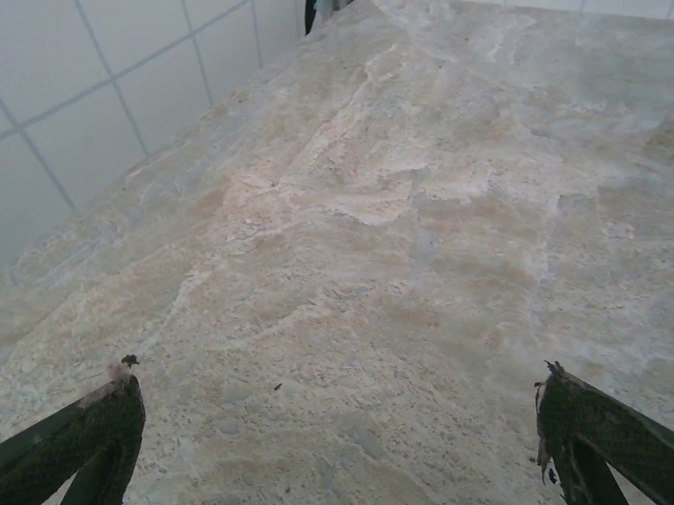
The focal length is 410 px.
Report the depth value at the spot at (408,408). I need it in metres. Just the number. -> 0.138
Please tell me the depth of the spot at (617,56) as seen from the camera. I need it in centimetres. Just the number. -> 31.3
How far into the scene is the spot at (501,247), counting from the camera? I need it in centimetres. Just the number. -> 18.5
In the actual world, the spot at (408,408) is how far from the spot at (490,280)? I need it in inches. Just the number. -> 2.7
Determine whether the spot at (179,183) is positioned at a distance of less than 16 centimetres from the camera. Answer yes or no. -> No
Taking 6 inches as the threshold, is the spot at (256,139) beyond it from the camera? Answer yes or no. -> Yes
